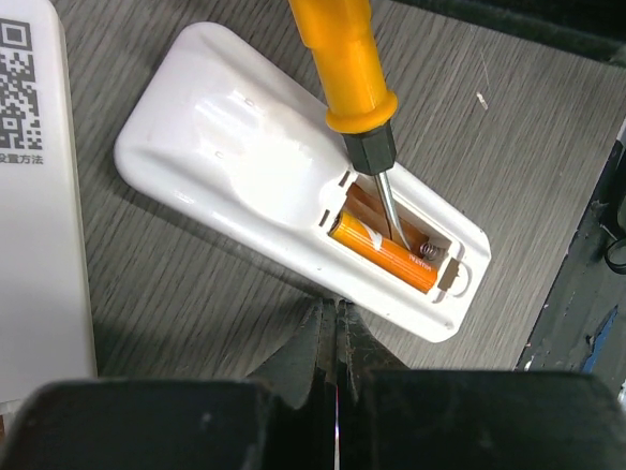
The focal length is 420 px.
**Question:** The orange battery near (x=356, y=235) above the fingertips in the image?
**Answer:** yes

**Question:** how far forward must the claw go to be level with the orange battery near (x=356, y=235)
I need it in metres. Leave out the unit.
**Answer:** 0.007

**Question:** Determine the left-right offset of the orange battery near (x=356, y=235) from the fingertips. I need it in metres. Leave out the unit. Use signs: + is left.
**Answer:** -0.007

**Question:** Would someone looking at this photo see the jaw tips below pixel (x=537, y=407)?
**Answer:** no

